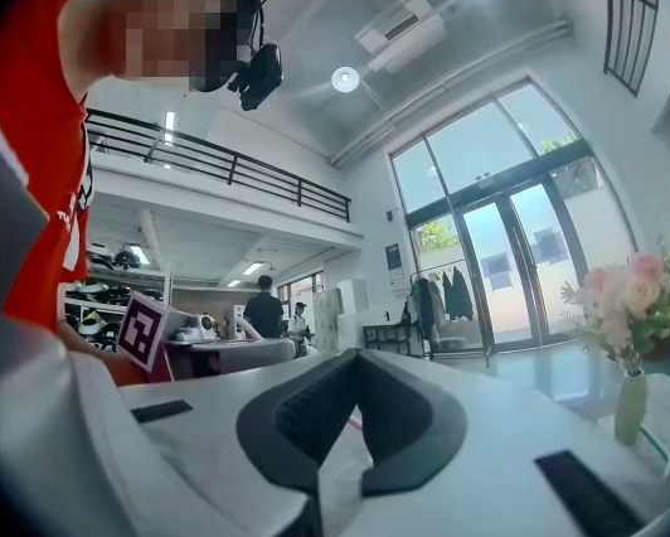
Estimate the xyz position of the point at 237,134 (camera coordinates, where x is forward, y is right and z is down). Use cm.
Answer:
(302.0, -197.2, -251.2)

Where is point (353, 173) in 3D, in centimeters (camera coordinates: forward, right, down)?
(453.3, 43.0, -245.5)

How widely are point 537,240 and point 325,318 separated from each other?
422.0cm

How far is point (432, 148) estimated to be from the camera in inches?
130.29

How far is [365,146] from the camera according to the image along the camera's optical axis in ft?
13.060

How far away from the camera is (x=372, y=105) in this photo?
366.0 cm

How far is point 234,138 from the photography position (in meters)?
2.980

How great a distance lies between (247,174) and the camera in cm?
304.9

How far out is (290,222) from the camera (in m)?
3.177

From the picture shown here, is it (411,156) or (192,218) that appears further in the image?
(411,156)

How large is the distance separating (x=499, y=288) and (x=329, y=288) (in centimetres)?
361.0

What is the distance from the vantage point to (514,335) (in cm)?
212.1

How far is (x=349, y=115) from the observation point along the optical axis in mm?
3951

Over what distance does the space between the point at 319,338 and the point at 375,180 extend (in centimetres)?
381.1

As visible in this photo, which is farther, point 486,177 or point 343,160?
point 343,160

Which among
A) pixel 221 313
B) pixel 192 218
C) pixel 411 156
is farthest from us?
pixel 221 313

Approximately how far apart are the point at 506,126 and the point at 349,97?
137.65 inches

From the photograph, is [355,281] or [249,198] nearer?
[249,198]

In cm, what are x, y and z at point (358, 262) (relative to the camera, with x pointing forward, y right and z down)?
(414.4, 50.6, -12.1)

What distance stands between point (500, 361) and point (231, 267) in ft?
20.509

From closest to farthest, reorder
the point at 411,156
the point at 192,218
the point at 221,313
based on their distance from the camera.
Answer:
1. the point at 192,218
2. the point at 411,156
3. the point at 221,313

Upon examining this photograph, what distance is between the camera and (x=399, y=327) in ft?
9.968

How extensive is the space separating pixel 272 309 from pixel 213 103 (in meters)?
4.202
